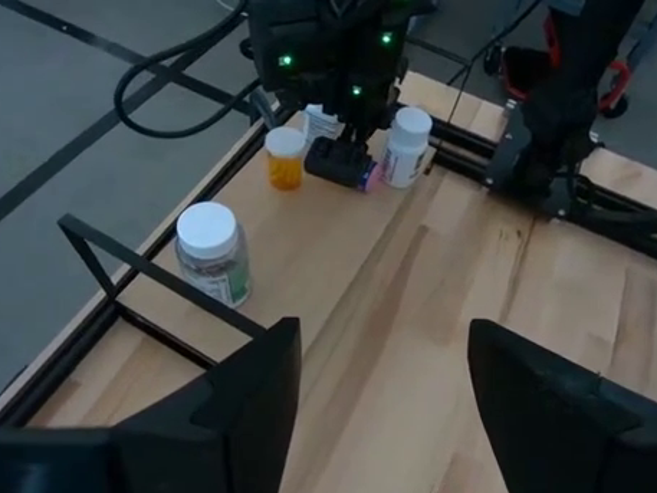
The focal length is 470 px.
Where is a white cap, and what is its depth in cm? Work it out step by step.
Pixel: (207, 224)
Edge pixels: (177, 230), (236, 230)
Apparent span = 236 - 177 = 59 px
Physical span ~ 4.9 cm
Depth = focal length * physical span / apparent span = 470 * 4.9 / 59 = 39.0 cm
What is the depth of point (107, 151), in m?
1.73
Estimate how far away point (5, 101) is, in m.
1.80
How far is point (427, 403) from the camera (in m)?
0.50
